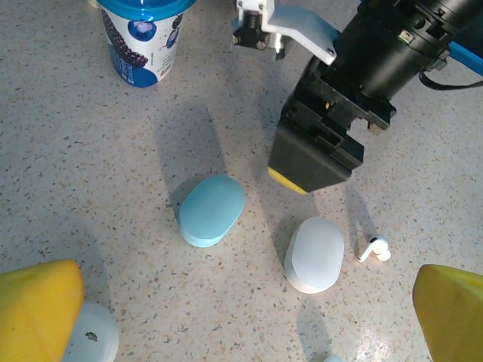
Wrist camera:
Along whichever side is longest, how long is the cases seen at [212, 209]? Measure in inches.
2.3 inches, roughly.
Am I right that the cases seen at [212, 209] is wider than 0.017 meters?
Yes.
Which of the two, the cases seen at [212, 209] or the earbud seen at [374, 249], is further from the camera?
Farther: the earbud
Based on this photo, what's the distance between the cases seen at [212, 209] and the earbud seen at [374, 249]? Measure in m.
0.148 meters or so.
